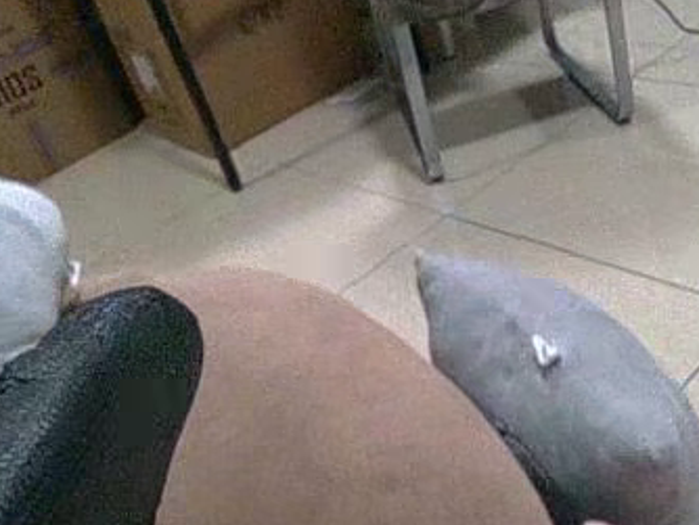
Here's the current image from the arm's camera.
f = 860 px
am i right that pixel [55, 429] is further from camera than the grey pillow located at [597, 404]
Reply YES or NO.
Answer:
NO
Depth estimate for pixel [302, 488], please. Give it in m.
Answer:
0.471 m
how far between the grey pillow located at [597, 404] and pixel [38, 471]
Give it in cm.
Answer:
46.8 cm
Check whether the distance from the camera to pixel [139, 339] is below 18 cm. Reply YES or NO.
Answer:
YES
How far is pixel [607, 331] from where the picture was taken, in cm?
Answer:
56.5 cm
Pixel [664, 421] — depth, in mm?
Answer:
487 mm
